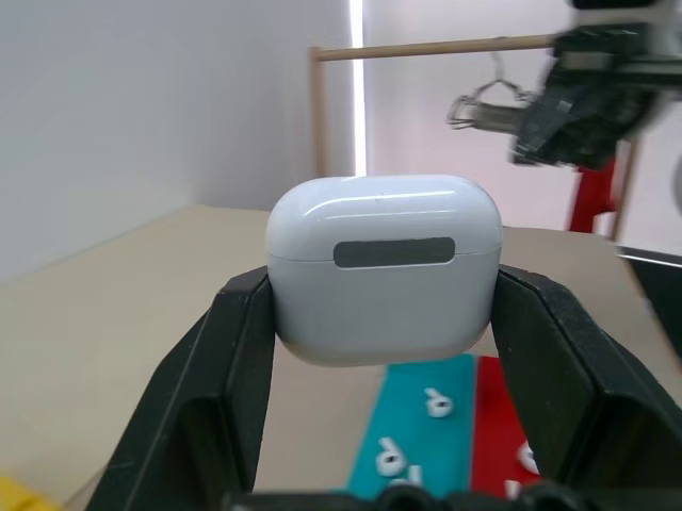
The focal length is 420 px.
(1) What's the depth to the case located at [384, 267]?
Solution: 0.085 metres
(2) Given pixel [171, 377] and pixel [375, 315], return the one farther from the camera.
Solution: pixel [375, 315]
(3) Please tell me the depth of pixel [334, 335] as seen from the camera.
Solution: 0.090 metres
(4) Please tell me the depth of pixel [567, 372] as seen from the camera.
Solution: 0.065 metres
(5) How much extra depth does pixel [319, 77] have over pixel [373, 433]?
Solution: 0.811 metres
